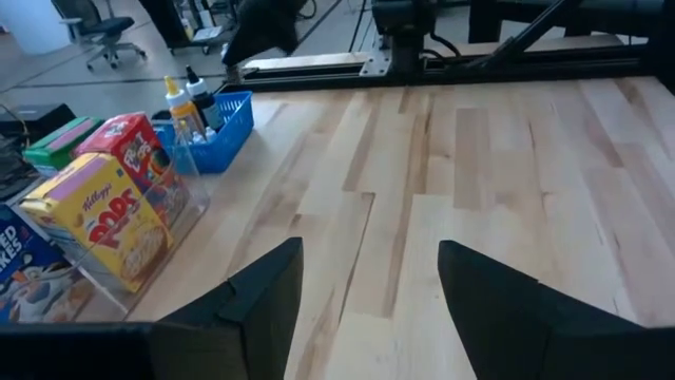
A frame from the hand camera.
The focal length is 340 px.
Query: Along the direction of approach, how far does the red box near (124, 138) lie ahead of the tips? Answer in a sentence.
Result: For the fingertips to be even with the red box near (124, 138), the arm must advance 25.2 centimeters.
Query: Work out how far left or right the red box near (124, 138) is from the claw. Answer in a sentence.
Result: To line the gripper up with the red box near (124, 138), it needs to move 23.5 centimeters to the left.
